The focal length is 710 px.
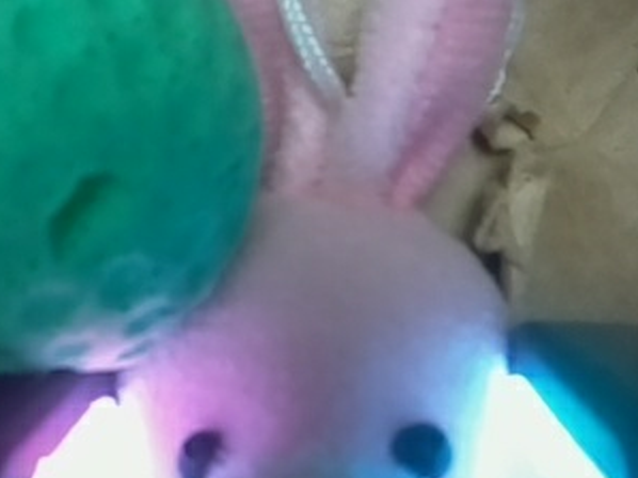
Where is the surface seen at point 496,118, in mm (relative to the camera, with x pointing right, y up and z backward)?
(18, 12, -70)

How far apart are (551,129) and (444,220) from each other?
0.01 meters

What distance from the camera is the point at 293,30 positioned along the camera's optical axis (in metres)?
0.06

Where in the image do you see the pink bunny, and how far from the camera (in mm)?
(344, 351), 56 mm

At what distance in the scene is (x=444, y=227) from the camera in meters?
0.07

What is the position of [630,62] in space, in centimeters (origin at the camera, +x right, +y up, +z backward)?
(3.3, 1.8, -7.3)

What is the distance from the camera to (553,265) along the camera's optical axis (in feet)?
0.24

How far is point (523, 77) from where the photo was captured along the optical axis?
70 millimetres

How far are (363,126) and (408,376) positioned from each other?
2.0 centimetres

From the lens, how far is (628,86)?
74 mm

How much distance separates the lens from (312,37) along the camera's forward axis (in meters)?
0.06

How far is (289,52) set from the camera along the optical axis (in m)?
0.06

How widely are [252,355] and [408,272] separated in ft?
0.05

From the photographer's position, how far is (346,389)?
0.182ft
